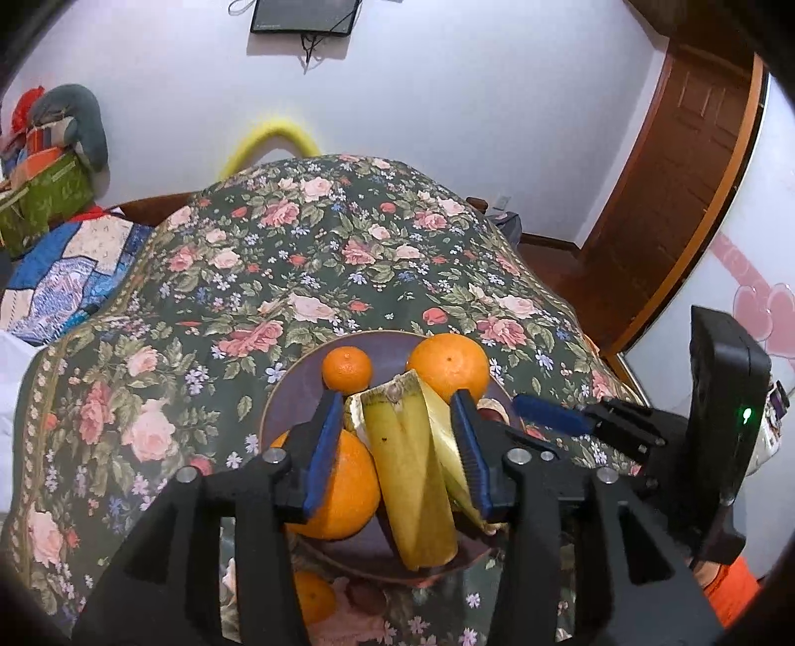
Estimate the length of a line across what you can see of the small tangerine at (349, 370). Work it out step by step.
Physical size ≈ 3.7 cm
Edges: (321, 370), (372, 370)
Size in the image = 372 − 321 = 51 px
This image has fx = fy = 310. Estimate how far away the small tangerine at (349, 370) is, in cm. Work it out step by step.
Distance = focal length × physical size ÷ size in the image = 310 × 3.7 ÷ 51 = 22.5 cm
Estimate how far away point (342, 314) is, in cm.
31.7
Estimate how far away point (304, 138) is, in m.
1.107
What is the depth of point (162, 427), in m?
0.157
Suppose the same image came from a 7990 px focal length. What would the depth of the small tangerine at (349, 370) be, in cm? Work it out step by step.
Distance = focal length × physical size ÷ size in the image = 7990 × 3.7 ÷ 51 = 579.7 cm
